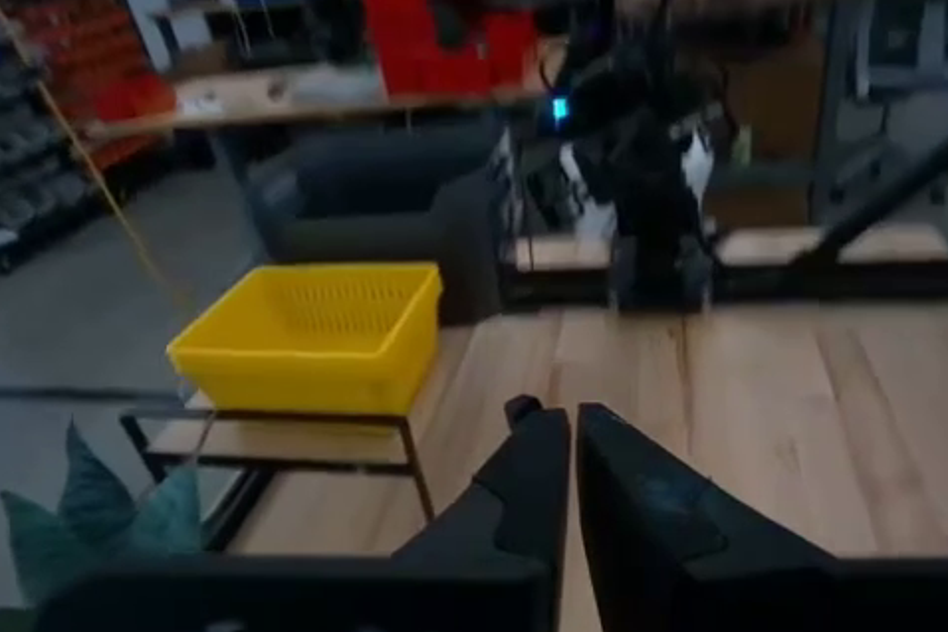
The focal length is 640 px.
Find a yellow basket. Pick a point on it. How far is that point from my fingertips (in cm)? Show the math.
Where the fingertips would meet: pixel (582, 438), depth ~ 11.0 cm
Yellow basket: pixel (304, 319), depth ~ 50.5 cm
Forward = object depth - fingertip depth = 50.5 - 11.0 = 39.5 cm
Right of the fingertips ~ -18.2 cm
Down from the fingertips ~ -2.4 cm
Distance = sqrt(forward**2 + right**2 + down**2) = sqrt(39.5**2 + (-18.2)**2 + (-2.4)**2) = 43.6 cm
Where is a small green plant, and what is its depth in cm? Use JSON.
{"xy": [106, 527], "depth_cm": 34.0}
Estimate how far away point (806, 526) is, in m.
0.505
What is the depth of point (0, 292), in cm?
312.4
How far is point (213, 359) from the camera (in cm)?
40.2
